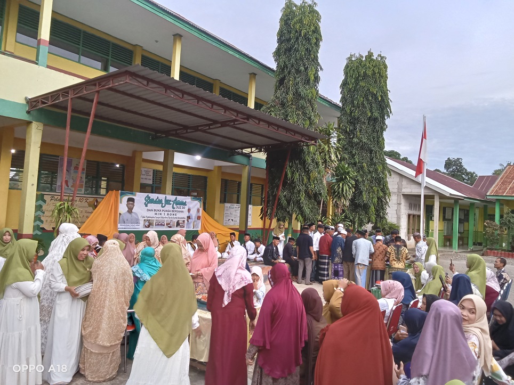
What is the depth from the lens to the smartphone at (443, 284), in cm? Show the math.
Edges: (440, 275), (446, 291)
Real span across the line of sight ≈ 17.3 cm
Span in pixels = √((446 - 440)² + (291 - 275)²) = 17 px
Focal length ≈ 400 px
Depth = focal length × real span / span in pixels = 400 × 17.3 / 17 = 407.1 cm
